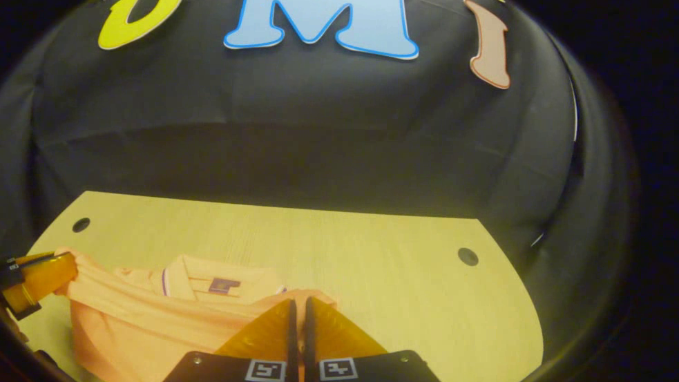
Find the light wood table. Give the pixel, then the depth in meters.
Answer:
(381,278), 0.306 meters

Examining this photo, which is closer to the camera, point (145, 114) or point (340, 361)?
point (340, 361)

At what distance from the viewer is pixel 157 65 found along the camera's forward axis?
0.260 m

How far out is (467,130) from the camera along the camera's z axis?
0.417m

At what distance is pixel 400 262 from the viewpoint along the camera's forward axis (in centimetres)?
34.2

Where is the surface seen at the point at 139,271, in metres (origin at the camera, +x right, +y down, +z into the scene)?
(-0.279, 0.127, 0.196)

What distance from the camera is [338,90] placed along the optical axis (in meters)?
0.357

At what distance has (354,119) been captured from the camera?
15.23 inches

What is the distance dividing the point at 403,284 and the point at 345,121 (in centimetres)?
32.4

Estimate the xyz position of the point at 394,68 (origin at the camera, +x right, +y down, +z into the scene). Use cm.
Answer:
(11.3, -25.8, 34.4)

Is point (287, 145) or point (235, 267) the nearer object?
point (235, 267)

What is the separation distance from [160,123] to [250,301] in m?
0.421

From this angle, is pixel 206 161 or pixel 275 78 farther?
pixel 206 161

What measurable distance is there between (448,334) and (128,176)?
0.734 metres

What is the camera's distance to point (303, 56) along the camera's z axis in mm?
318

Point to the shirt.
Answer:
(146, 327)

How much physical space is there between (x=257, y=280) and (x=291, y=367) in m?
0.227

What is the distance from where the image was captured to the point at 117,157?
1.054ft

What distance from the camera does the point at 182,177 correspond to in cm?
38.6

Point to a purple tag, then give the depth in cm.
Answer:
(222, 286), 23.1 cm
